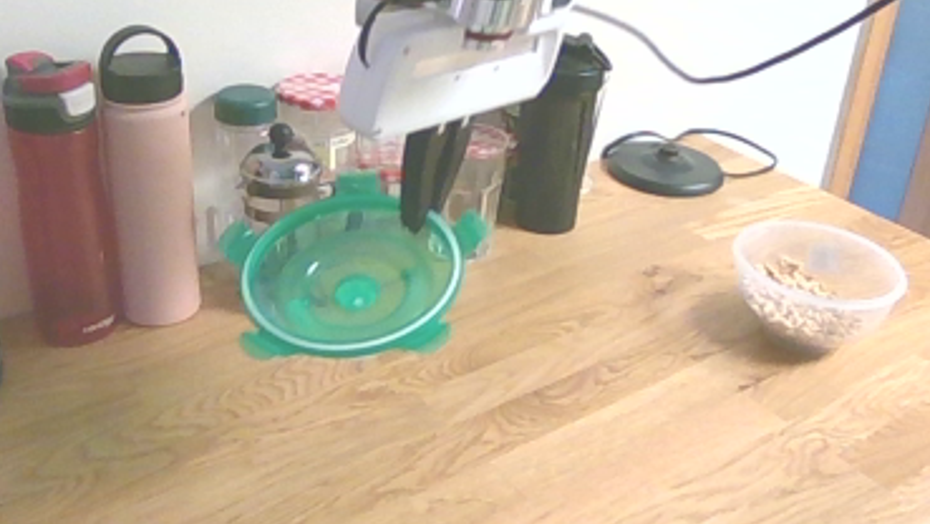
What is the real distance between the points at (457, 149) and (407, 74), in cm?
11.4
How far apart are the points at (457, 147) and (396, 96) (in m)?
0.11
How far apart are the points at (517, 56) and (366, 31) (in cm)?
14.9
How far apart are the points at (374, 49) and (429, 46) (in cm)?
3.9
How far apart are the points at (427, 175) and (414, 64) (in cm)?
11.3
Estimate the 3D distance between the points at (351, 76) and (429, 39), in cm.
5.5
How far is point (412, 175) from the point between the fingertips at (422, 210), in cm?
3.5
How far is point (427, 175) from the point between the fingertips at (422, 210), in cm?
4.3
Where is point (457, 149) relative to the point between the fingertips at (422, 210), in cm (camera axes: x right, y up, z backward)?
2.7, 4.5, 2.8
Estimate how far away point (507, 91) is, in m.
0.73
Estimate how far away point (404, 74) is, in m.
0.63
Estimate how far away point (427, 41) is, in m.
0.63
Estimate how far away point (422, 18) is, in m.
0.63
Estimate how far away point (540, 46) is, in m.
0.74
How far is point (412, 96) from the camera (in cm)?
65.1
